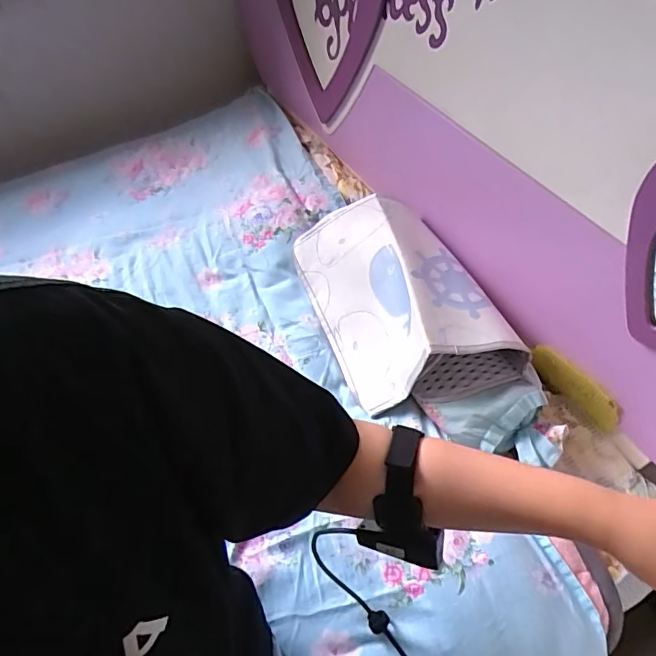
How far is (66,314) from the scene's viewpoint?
19.9cm

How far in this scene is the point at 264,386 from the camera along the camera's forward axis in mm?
305

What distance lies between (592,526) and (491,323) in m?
0.333

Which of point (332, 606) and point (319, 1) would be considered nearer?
point (332, 606)

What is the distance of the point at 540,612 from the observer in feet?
1.750

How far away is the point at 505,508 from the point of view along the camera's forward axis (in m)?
0.356

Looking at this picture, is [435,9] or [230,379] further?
[435,9]

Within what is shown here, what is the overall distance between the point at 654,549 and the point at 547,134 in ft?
2.480

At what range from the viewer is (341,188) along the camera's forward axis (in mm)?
976

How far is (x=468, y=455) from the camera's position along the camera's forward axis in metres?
0.380

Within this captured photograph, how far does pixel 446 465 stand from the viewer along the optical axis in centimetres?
37.2

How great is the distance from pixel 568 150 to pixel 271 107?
0.693m

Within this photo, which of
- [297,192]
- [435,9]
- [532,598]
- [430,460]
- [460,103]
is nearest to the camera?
[430,460]

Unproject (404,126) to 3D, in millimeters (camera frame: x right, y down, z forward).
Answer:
(132, -345, 854)

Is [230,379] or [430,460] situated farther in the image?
[430,460]

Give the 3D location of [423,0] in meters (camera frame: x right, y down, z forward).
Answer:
(0.129, -0.443, 0.675)

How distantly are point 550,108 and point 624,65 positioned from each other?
11.4 cm

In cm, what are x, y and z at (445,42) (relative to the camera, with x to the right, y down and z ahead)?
(16.0, -38.8, 67.8)

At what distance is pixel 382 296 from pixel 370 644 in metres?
0.431

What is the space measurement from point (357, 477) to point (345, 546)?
244mm

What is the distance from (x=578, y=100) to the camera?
0.814m

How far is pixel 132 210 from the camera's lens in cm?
111.3

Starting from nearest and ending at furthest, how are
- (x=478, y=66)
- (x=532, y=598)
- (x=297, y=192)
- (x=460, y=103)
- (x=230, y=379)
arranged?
(x=230, y=379) < (x=532, y=598) < (x=478, y=66) < (x=460, y=103) < (x=297, y=192)
